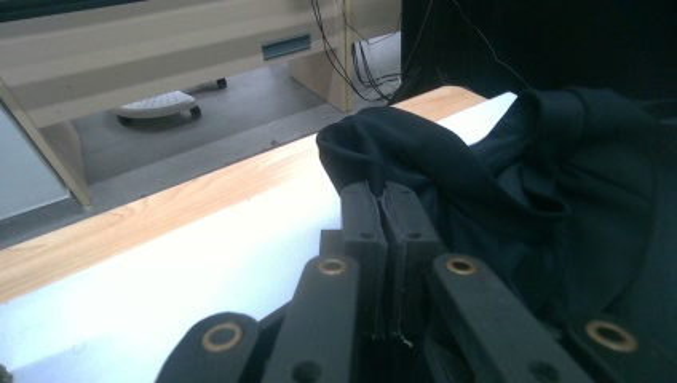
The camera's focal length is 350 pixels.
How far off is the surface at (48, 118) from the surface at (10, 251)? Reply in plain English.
Measured in 3D, the distance from the surface at (10, 251) to the surface at (48, 118) is 99.5 cm.
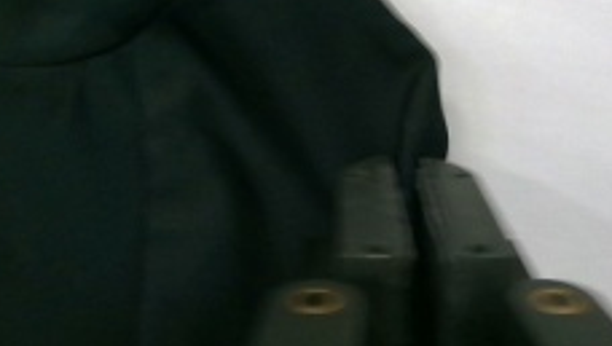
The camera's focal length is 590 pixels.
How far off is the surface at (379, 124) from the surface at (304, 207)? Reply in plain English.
Measured in 3D, the distance from the surface at (304, 207) to the surface at (379, 124) is 2.1 cm.
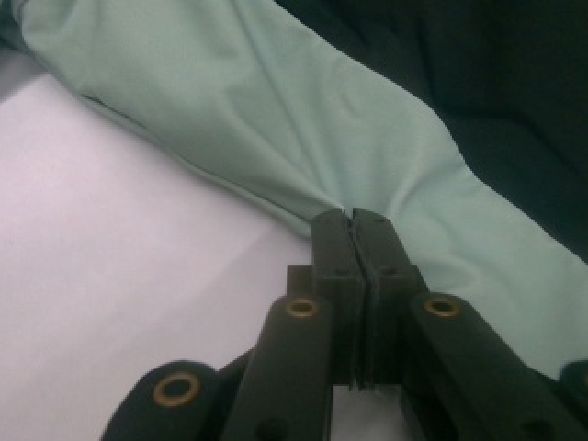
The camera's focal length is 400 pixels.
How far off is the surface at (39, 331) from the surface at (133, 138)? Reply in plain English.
Measured in 3D, the distance from the surface at (133, 138) to the surface at (39, 331) is 6.3 cm.
